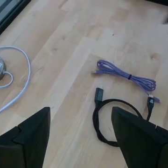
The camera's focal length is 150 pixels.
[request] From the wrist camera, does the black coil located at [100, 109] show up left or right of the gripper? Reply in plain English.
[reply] The black coil located at [100, 109] lies to the gripper's right.
